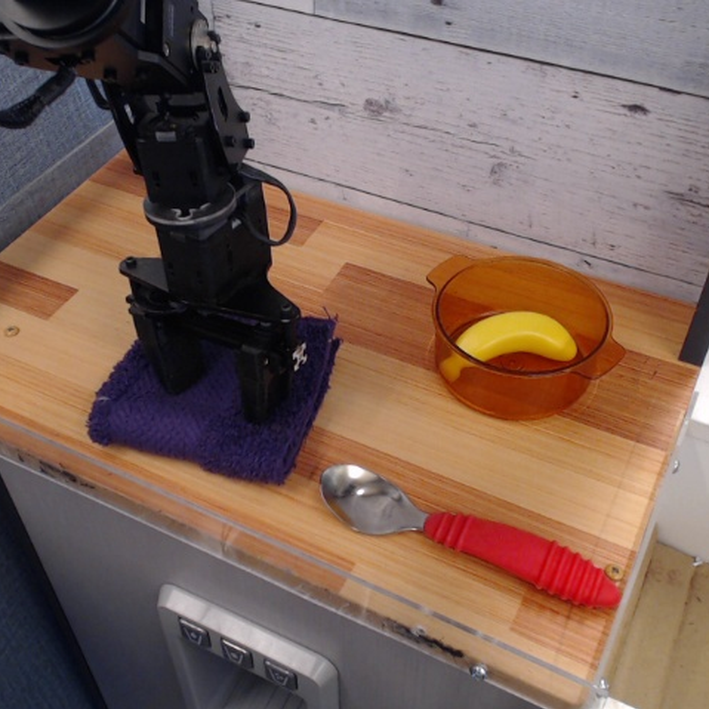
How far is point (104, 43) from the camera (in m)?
0.293
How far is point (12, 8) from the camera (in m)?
0.267
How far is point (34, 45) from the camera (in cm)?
29.4
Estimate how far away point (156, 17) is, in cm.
31.2
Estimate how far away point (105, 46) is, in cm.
29.5
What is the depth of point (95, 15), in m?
0.269
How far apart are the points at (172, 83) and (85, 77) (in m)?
0.031
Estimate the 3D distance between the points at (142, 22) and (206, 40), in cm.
4.1
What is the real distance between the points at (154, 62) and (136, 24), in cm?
1.4
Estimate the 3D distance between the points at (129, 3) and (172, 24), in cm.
4.8
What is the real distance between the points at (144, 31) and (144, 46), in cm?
0.7
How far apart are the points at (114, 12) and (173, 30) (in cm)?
5.3
